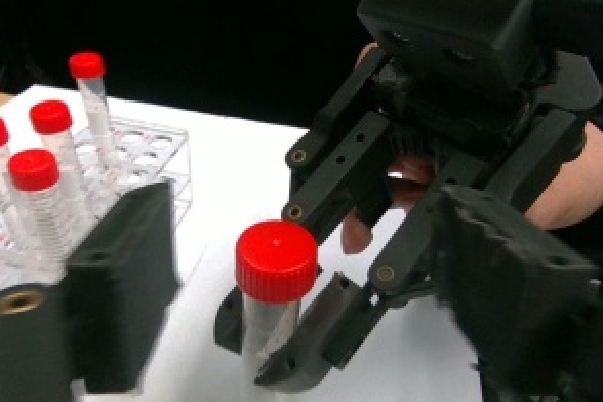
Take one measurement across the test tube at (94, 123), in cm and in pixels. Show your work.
Actual size ~ 7.7 cm
Edges: (84, 52), (101, 163)
Apparent size = sqrt((101 - 84)**2 + (163 - 52)**2) = 112 px
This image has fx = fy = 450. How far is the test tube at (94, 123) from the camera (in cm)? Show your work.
Depth = focal length * actual size / apparent size = 450 * 7.7 / 112 = 30.9 cm
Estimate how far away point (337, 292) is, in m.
0.128
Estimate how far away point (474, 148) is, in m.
0.139
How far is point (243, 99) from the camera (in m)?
1.060
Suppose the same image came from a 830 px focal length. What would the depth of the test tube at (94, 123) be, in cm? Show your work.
Depth = focal length * actual size / apparent size = 830 * 7.7 / 112 = 57.1 cm
